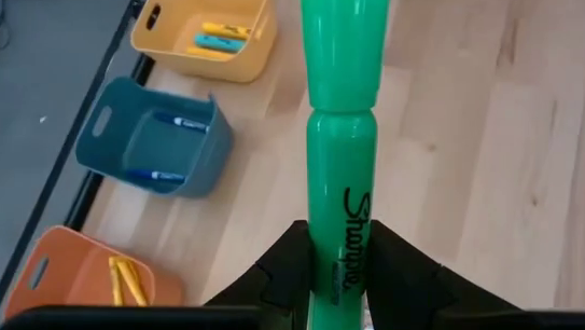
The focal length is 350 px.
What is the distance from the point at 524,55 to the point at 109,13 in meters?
2.17

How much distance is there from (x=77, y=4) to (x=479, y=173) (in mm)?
2466

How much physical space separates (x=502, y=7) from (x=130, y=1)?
2.05 meters

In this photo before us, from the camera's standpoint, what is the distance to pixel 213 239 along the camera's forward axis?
454mm

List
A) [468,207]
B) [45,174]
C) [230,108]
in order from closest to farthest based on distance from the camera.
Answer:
[468,207], [230,108], [45,174]

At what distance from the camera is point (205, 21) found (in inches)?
23.49

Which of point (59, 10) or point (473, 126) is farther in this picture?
point (59, 10)

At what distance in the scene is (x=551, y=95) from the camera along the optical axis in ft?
1.32

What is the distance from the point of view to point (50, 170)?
5.615 ft

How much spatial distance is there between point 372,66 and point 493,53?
44.7cm

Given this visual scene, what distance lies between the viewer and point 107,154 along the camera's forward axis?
52.5 centimetres

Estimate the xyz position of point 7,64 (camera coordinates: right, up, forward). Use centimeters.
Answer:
(-170.7, 60.1, 208.6)

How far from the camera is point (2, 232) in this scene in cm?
165.6

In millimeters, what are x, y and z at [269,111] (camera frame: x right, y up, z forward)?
(-32, 75, 500)

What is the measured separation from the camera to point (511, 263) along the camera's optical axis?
1.168 feet

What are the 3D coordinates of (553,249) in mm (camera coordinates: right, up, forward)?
(266, -86, 350)

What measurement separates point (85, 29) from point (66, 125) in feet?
1.99

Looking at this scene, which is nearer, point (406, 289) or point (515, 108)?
point (406, 289)

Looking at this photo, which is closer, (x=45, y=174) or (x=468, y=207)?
(x=468, y=207)

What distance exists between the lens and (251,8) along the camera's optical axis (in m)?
0.54

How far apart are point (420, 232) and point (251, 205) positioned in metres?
0.21

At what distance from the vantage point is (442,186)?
0.40 metres

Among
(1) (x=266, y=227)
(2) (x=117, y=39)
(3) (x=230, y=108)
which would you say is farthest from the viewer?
(2) (x=117, y=39)
